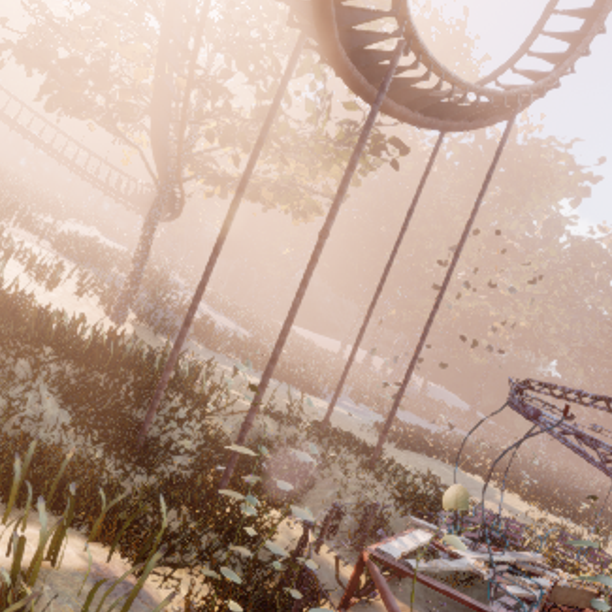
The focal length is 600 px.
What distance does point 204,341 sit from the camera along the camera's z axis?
3384 centimetres

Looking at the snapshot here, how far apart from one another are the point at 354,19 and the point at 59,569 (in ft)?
31.7

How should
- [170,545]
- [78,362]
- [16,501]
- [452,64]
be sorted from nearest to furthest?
[16,501] < [170,545] < [78,362] < [452,64]

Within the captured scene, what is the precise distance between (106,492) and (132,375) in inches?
204

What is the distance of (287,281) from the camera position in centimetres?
7477

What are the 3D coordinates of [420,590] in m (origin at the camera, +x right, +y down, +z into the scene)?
(2.28, 5.81, 12.31)

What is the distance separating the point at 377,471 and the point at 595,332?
236 ft

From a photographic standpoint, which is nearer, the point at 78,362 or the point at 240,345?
the point at 78,362

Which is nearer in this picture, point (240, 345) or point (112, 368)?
point (112, 368)

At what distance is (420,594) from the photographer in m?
12.2

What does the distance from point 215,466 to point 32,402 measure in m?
4.34

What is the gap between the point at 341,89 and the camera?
75182 millimetres

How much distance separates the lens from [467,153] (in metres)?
72.4

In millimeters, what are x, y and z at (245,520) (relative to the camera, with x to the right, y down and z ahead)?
(-1100, 3817, 10481)

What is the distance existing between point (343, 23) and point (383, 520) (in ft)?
35.4

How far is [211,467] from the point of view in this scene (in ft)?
44.1

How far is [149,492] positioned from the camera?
10324 millimetres

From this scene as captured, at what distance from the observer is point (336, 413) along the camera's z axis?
29.5 m

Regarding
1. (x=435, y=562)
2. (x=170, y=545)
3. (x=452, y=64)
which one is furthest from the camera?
(x=452, y=64)

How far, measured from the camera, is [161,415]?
13669 mm

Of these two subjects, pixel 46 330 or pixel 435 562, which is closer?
pixel 435 562

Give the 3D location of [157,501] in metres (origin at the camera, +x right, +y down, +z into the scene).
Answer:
(-2.59, 3.40, 10.09)

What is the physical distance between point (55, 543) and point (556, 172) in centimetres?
8564
